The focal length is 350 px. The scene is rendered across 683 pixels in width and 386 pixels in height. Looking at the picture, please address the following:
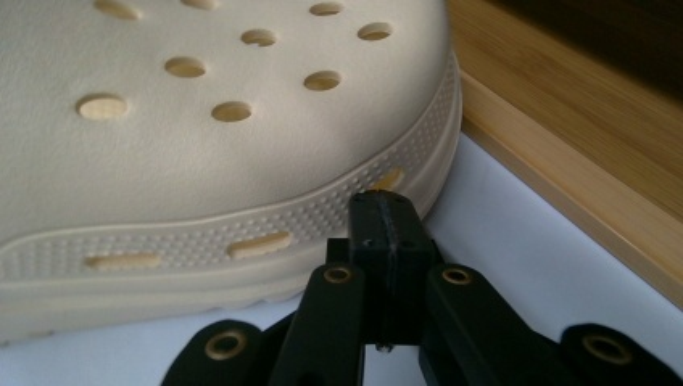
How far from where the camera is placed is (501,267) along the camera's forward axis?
123 millimetres

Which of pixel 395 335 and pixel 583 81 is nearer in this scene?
pixel 395 335

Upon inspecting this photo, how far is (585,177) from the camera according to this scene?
0.130 metres

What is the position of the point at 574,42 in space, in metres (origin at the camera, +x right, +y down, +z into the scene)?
(0.115, -0.074, 0.171)

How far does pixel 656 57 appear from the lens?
161 millimetres

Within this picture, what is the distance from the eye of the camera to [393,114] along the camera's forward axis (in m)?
0.094

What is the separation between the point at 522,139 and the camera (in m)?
0.143

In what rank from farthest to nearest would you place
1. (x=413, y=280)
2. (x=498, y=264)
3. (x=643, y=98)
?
(x=643, y=98) → (x=498, y=264) → (x=413, y=280)

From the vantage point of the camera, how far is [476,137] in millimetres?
151

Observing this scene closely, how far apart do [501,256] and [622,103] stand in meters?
0.091

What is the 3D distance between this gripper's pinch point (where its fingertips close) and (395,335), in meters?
0.044

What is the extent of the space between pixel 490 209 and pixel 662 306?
0.194 ft

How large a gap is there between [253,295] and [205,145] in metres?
0.043

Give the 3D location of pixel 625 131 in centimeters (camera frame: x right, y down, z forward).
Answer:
(11.6, -2.5, 14.1)

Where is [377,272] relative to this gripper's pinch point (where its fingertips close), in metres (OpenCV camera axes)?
(-0.001, 0.010, -0.039)

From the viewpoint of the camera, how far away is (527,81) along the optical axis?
0.160 metres

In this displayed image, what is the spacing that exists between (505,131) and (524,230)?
0.142 ft

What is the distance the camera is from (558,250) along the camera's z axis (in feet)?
0.407

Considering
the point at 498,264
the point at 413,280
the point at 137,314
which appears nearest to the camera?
the point at 413,280

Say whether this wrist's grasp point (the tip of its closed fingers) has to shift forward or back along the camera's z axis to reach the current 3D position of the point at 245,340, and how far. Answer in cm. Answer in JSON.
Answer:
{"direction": "back", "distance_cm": 5.5}

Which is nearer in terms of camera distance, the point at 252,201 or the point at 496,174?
the point at 252,201

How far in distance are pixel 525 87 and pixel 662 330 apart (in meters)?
0.105

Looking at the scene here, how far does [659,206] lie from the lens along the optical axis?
123 mm

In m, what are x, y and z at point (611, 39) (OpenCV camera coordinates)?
(0.132, -0.075, 0.170)

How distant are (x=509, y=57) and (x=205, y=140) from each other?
0.154 m

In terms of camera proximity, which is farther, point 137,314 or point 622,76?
point 622,76

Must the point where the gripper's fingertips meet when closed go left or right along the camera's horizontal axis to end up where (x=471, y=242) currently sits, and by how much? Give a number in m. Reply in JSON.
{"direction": "right", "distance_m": 0.039}
